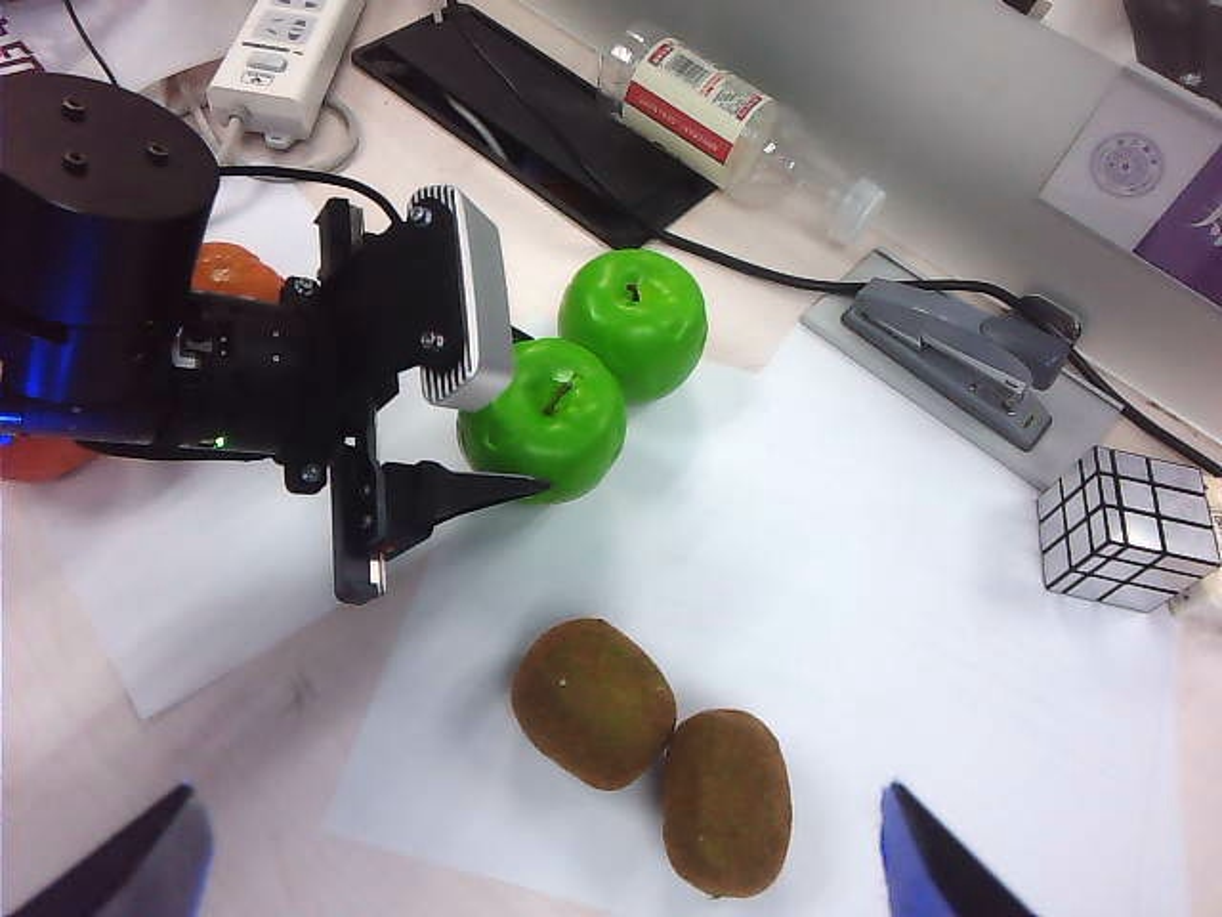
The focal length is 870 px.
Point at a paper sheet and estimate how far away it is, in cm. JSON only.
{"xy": [816, 558], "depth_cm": 45.9}
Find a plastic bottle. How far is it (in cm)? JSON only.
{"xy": [701, 113], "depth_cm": 55.9}
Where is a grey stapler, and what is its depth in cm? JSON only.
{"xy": [986, 362], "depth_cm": 49.8}
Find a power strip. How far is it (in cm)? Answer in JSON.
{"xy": [270, 85], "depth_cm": 53.7}
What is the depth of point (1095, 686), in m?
0.440
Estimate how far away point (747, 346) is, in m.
0.532
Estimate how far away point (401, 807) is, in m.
0.370
